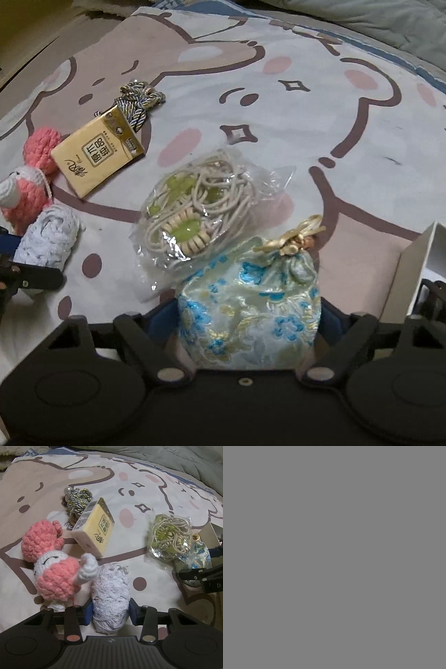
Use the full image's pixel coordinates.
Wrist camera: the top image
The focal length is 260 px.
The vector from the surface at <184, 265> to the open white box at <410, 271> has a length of 5.3 in.
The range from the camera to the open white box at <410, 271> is 4.9 in.
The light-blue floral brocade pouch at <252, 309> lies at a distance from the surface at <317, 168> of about 5.3 in.
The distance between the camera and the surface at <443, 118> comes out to 8.4 in.
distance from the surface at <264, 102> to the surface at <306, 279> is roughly 7.6 in
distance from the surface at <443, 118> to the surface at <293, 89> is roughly 8.0 in
